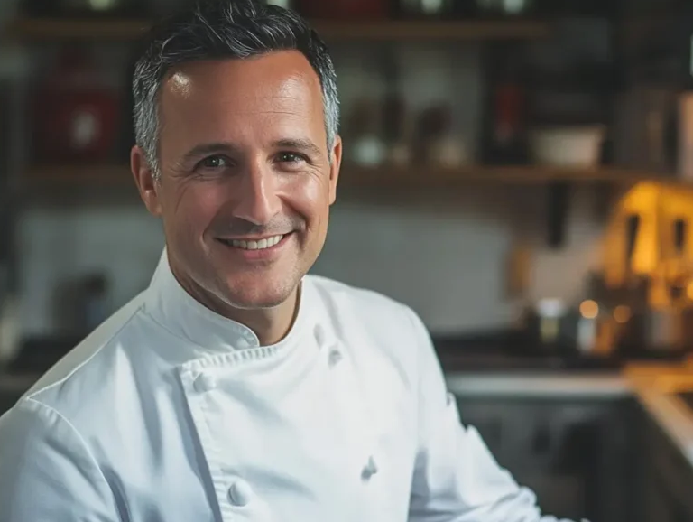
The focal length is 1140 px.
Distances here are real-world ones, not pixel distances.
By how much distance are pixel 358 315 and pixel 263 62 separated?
1.52 ft

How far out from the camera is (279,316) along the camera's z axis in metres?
1.39

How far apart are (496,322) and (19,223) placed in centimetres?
174

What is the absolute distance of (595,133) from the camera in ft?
12.2

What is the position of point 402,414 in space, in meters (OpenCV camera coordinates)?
(0.08, 0.20, 1.51)

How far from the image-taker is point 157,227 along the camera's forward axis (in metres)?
4.05

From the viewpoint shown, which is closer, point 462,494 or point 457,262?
point 462,494

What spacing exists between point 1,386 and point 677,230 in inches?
88.1

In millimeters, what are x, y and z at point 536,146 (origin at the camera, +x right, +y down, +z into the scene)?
(631, -379, 3757)

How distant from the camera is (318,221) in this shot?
129 centimetres

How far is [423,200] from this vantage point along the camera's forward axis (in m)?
4.05

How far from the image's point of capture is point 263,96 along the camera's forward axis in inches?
47.8

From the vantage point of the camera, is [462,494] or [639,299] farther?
[639,299]

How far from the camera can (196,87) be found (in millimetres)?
1208

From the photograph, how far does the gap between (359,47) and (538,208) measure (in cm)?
85

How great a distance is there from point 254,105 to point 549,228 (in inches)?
115

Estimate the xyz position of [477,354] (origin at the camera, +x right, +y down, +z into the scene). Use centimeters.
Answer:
(44, 31, 377)

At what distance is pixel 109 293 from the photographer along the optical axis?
4066 mm

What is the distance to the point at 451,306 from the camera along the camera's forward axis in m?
4.09

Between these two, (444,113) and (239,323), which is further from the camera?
(444,113)

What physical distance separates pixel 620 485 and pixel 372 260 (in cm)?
121
